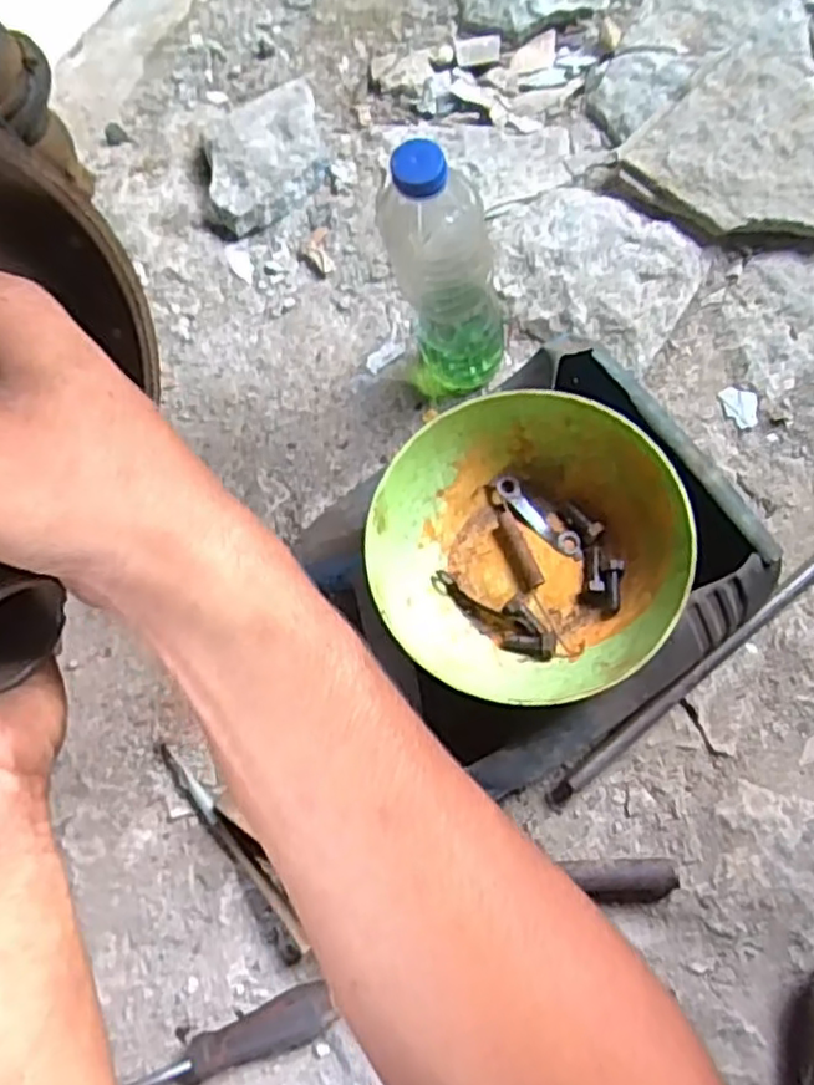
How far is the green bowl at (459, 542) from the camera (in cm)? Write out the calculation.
Opposite edges: (362, 546), (698, 546)
Real size: about 21.7 cm
Apparent size = 698 - 362 = 336 px
Focal length: about 840 px
Depth = focal length * real size / apparent size = 840 * 21.7 / 336 = 54.2 cm
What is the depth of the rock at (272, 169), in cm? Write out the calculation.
Opposite edges: (304, 80), (222, 235)
Real size: about 15.0 cm
Apparent size = sqrt((304 - 222)^2 + (235 - 80)^2) = 175 px
Depth = focal length * real size / apparent size = 840 * 15.0 / 175 = 72.0 cm
